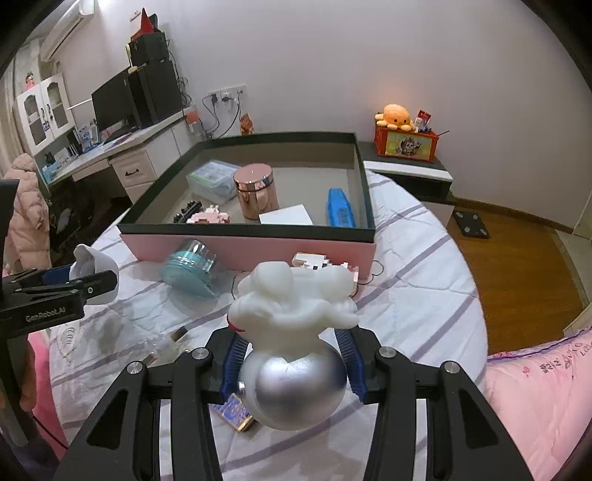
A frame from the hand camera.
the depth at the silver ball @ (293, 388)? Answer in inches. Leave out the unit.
2.8

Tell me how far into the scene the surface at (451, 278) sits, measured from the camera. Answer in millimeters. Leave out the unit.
185

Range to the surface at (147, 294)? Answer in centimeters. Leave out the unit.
21.0

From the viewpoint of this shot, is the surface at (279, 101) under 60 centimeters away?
No

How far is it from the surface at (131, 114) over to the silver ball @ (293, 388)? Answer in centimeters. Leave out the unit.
170.8

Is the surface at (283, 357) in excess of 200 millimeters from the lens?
No

